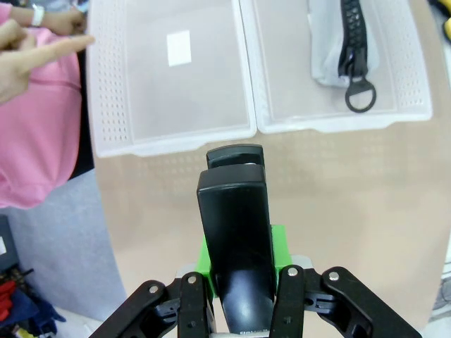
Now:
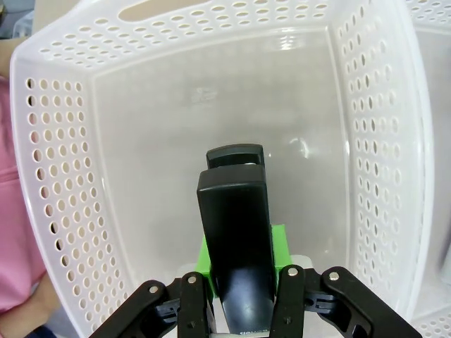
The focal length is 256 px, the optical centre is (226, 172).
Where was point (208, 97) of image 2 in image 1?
[174, 0]
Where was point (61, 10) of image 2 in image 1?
out of view
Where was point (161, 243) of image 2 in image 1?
[147, 65]
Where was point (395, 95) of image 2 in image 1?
out of view
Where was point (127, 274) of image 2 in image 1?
[125, 87]
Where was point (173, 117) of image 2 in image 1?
[160, 9]
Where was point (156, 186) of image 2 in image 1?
[148, 37]
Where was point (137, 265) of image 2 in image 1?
[132, 81]
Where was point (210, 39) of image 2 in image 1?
out of view
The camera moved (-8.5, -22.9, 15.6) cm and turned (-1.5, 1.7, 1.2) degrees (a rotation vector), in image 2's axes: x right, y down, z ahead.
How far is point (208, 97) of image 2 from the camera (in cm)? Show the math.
In image 1: (174, 0)
Lens distortion: too large to triangulate
Depth ≈ 16.7 cm
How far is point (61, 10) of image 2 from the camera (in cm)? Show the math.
In image 1: out of view, so can't triangulate
Depth ≈ 17.3 cm
